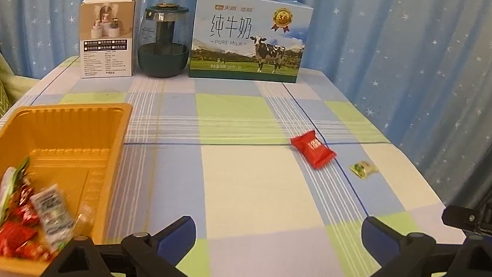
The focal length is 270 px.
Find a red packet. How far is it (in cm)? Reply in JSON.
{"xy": [313, 150], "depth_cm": 43.5}
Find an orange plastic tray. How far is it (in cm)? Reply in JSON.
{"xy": [73, 145], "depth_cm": 33.1}
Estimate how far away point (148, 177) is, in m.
0.338
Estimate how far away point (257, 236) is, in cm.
30.7
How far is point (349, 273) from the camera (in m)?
0.286
